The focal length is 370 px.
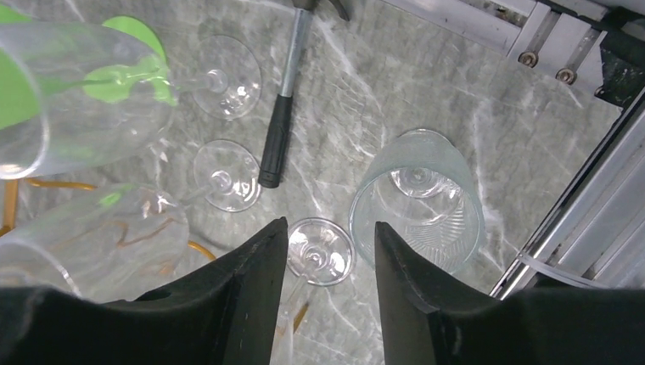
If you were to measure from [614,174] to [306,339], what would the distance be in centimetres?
30.8

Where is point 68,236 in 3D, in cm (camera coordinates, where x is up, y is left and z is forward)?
(-2.5, 11.8, 17.7)

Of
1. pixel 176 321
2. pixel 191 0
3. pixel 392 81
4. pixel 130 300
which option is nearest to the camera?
pixel 176 321

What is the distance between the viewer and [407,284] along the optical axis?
0.266 feet

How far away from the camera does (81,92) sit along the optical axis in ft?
0.508

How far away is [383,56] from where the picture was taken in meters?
0.270

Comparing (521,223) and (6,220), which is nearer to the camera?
(521,223)

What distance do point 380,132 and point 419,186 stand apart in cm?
5.4

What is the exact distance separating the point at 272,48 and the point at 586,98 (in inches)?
9.12

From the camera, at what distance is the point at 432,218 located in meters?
0.299

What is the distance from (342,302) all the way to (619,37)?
305mm

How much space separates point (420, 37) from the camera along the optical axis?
259mm

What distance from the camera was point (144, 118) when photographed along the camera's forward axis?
0.632 ft

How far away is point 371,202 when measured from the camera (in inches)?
12.15

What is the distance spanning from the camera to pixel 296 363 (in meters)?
0.395

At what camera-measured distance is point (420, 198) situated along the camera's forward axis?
297mm

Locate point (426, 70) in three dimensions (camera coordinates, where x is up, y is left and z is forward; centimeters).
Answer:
(8.2, -7.6, 26.5)

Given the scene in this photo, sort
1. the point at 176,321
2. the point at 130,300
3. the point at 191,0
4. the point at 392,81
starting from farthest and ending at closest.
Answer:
the point at 191,0 > the point at 392,81 > the point at 130,300 > the point at 176,321

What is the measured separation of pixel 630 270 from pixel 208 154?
35.7cm

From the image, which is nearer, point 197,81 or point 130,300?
point 130,300

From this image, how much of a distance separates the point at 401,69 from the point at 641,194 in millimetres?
195

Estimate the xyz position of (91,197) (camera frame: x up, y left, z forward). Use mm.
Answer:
(-8, 125, 205)

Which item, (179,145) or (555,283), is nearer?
(555,283)
